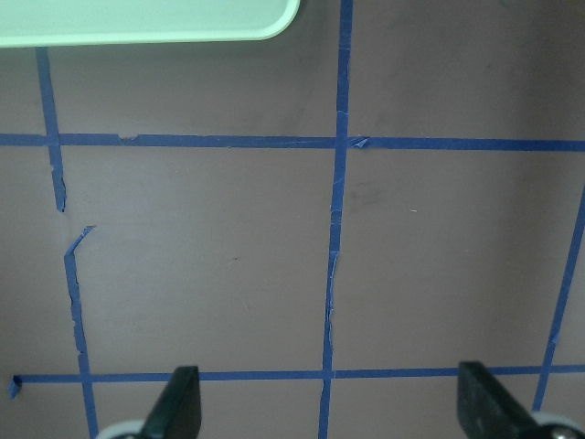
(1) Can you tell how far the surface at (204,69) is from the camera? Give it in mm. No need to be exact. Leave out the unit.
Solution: 345
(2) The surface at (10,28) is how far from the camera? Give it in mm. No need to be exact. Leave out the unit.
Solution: 326
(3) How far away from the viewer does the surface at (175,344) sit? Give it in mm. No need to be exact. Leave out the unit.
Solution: 420
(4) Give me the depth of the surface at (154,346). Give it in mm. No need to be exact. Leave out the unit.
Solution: 419
